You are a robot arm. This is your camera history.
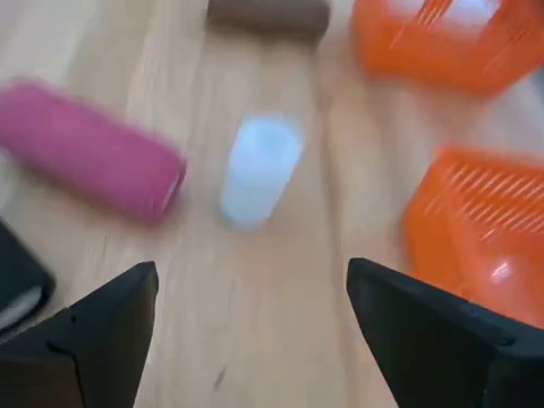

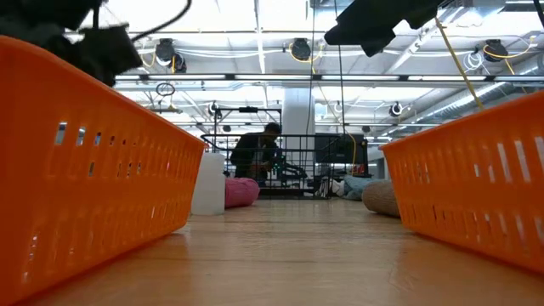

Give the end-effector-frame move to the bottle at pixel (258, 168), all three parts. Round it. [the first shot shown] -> 1 cm right, 1 cm up and 8 cm forward, gripper frame.
